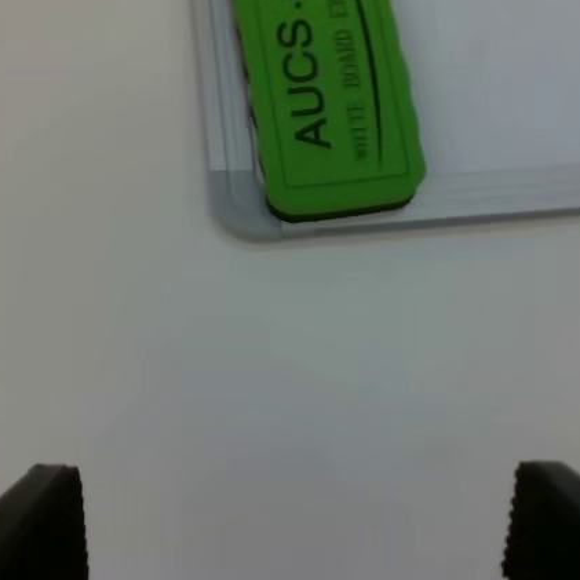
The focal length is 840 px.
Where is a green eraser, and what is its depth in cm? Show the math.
Location: (329, 83)
Opposite edges: (249, 91), (406, 64)
Span in pixels = sqrt((406 - 249)^2 + (91 - 64)^2) = 159 px
Physical span ≈ 5.8 cm
Distance from the camera = focal length * physical span / span in pixels = 840 * 5.8 / 159 = 30.6 cm
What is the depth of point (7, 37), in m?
0.329
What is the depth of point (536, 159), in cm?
32.6
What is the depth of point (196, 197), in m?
0.321
